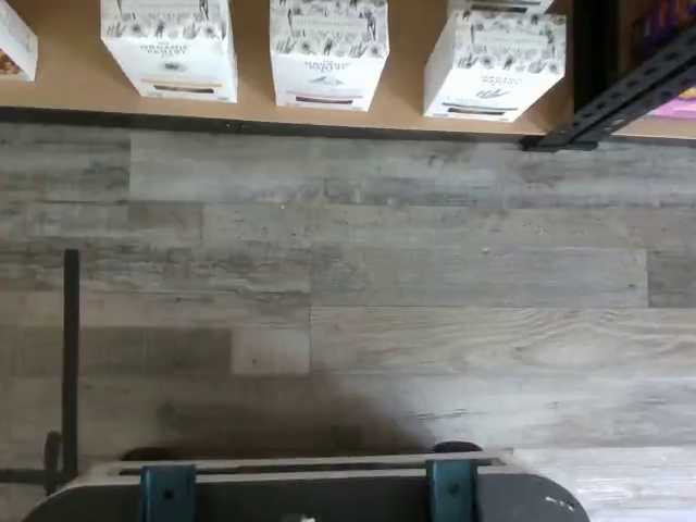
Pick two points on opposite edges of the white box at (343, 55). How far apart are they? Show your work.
True size ≈ 12.0 cm
Edges: (271, 55), (387, 55)
Apparent size = 387 − 271 = 116 px
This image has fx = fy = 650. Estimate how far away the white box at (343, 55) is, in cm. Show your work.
Depth = focal length × true size ÷ apparent size = 650 × 12.0 ÷ 116 = 67.2 cm
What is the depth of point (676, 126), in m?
0.932
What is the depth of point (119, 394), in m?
0.878
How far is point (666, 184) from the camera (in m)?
0.968
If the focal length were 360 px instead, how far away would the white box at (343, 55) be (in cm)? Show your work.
Depth = focal length × true size ÷ apparent size = 360 × 12.0 ÷ 116 = 37.2 cm
